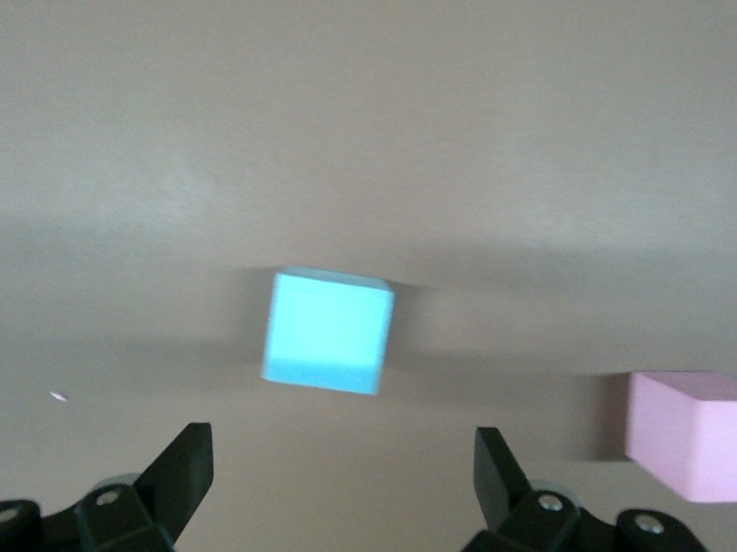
**Question:** What would it take, sideways and vertically, for the arm to point at the light blue block at pixel (328,321)?
a. 1.3 centimetres left, 3.4 centimetres down
b. 1.3 centimetres left, 3.4 centimetres up
**Answer:** b. 1.3 centimetres left, 3.4 centimetres up

**Question:** left or right to line up w/ the pinkish-red block at pixel (682,420)?
a. right
b. left
**Answer:** a. right

**Question:** Tell me how much farther the gripper must advance to line up with the pinkish-red block at pixel (682,420).
a. 5.3 centimetres
b. 2.8 centimetres
c. 10.1 centimetres
**Answer:** c. 10.1 centimetres

